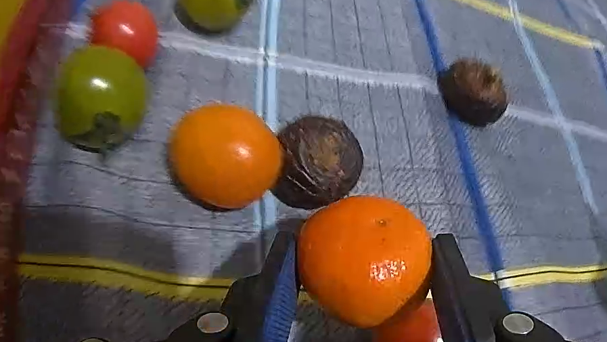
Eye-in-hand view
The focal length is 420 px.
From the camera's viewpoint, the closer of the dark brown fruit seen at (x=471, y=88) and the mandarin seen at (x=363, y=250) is the mandarin.
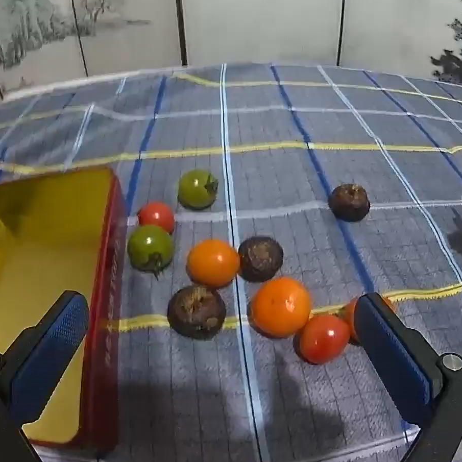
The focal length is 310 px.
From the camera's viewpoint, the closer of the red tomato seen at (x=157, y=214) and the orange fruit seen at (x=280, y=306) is the orange fruit.
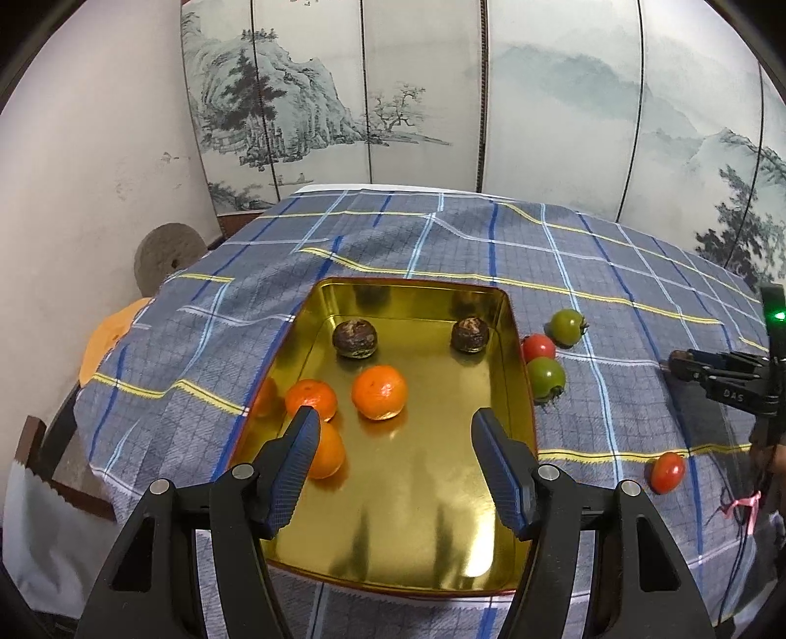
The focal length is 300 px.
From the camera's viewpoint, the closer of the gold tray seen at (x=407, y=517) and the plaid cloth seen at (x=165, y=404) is the gold tray.
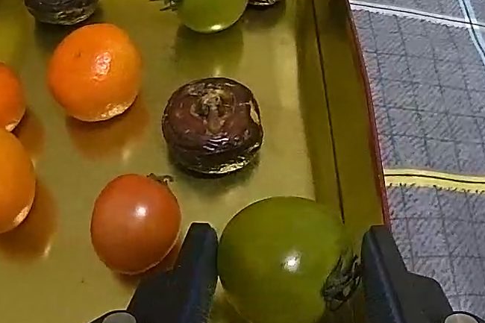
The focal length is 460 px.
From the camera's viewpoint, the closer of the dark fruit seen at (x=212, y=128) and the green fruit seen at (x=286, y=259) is the green fruit.
